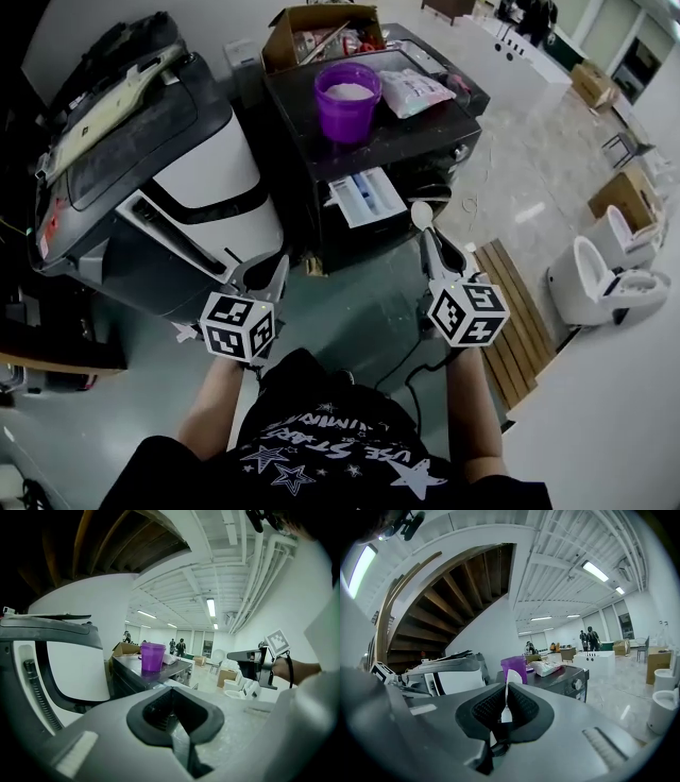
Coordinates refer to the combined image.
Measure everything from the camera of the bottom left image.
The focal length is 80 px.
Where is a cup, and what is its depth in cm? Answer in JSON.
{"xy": [152, 657], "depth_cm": 46.8}
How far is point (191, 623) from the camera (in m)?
4.898
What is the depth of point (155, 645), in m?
0.465
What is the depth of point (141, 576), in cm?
133.8
